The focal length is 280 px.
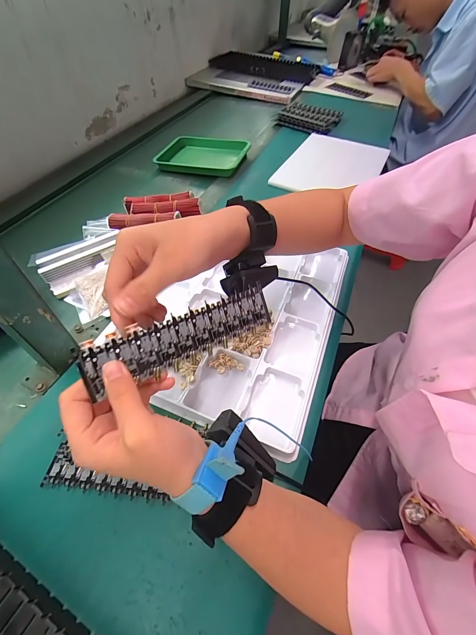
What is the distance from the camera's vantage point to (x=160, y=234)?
0.217 m

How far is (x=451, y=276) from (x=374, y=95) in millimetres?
1122

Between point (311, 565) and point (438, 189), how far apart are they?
1.054 ft

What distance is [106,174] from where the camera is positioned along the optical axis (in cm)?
68.4

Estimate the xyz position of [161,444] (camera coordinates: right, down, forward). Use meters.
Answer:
(-0.049, 0.082, 0.181)

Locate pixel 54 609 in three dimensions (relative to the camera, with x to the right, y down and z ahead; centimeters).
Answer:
(-14.6, 23.3, 22.5)

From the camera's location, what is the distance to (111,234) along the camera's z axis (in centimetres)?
49.6

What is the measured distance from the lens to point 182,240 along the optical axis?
0.713 ft

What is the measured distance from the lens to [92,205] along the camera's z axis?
672 mm

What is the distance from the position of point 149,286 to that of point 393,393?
0.254 meters

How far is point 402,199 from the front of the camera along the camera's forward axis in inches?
10.50

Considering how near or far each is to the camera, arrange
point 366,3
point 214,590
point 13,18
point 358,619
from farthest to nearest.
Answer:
point 366,3 > point 13,18 > point 214,590 > point 358,619

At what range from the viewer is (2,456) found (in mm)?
298

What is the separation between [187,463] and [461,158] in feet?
1.054

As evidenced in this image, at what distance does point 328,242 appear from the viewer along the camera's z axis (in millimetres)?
349

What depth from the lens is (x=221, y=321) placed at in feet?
0.810

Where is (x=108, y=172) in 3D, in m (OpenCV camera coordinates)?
(-0.316, -0.354, 0.688)

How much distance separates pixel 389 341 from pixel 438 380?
298 mm

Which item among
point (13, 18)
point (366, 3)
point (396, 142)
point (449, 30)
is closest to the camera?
point (13, 18)

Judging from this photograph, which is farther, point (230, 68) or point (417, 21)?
point (230, 68)

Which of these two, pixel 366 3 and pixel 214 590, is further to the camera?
pixel 366 3

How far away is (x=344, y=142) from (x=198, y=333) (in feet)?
2.608
